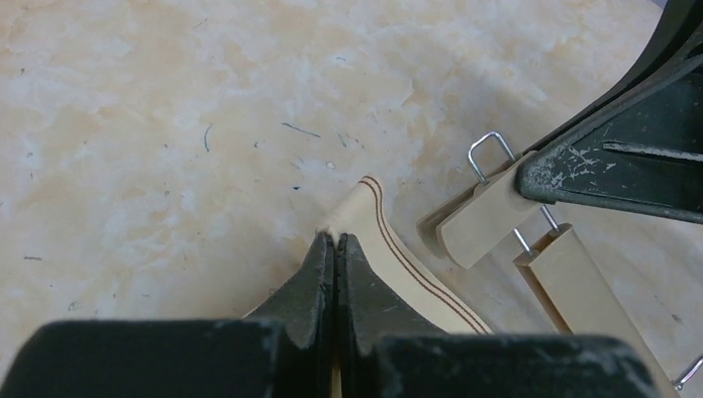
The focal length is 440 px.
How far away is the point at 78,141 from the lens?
0.226 metres

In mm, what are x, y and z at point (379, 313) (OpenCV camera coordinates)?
(5, 22, 84)

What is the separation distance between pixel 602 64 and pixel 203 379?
1.368 feet

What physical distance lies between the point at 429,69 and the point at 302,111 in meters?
0.103

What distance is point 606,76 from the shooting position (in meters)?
0.359

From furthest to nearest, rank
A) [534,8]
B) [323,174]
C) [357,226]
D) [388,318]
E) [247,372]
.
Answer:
[534,8], [323,174], [357,226], [388,318], [247,372]

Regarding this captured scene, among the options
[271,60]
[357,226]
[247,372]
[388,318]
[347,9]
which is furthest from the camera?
[347,9]

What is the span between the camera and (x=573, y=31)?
372mm

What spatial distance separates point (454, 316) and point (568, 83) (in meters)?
0.252

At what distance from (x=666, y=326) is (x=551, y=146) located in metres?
0.185

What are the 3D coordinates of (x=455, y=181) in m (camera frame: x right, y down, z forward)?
(0.065, -0.011, 0.277)

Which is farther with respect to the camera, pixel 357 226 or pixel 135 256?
pixel 135 256

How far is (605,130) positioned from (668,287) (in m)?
0.179

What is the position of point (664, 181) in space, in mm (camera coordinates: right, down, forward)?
(121, -7, 172)

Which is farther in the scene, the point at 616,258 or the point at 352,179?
the point at 616,258

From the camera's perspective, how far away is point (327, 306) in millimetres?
93

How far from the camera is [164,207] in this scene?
0.224 meters

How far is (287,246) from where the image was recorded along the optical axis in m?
0.233

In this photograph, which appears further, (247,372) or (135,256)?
(135,256)

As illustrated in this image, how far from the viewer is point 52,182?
0.704ft

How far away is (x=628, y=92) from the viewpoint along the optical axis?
17.1 cm

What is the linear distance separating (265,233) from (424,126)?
129 mm

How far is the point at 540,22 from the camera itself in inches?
14.43
